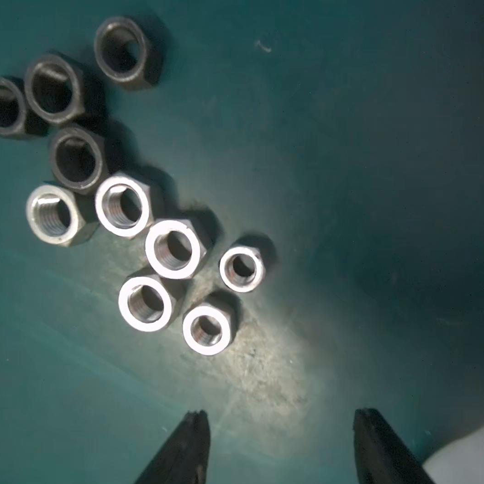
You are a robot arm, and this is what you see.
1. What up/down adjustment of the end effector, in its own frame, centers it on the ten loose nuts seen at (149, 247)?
up 3.9 centimetres
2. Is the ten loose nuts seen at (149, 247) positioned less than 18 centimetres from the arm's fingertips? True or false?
true
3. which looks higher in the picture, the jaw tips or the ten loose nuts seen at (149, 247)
the ten loose nuts seen at (149, 247)
